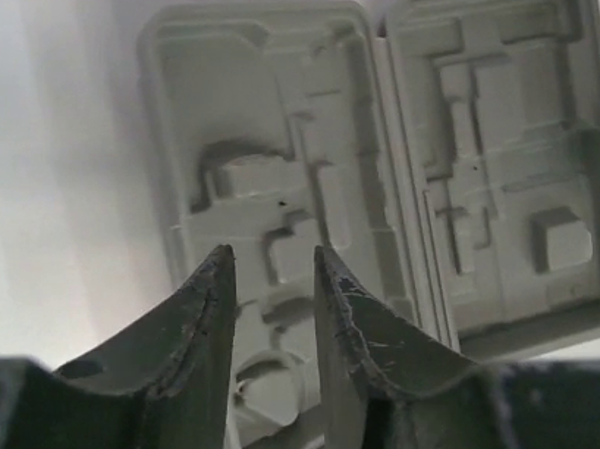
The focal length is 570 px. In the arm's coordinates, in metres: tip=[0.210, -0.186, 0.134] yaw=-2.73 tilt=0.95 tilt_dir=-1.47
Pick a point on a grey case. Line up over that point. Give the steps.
Grey case: at (442, 148)
Where the gripper would land: (187, 237)
Gap right in the image ≈ 0.140 m
Gap up in the image ≈ 0.041 m
Image right, in the arm's axes = (cos(yaw), sin(yaw)) = (cos(-2.73), sin(-2.73)) = (-0.916, -0.400)
Image up, in the arm's axes = (-sin(yaw), cos(yaw)) = (0.400, -0.916)
Move = gap right · image right + gap up · image up = 0.140 · (-0.916, -0.400) + 0.041 · (0.400, -0.916) = (-0.112, -0.094) m
Goal = tip + move = (0.210, -0.186) + (-0.112, -0.094) = (0.098, -0.280) m
Distance to move = √((-0.112)² + (-0.094)²) = 0.146 m
Already lined up (within 0.02 m)? 0.146 ≥ 0.02, so no
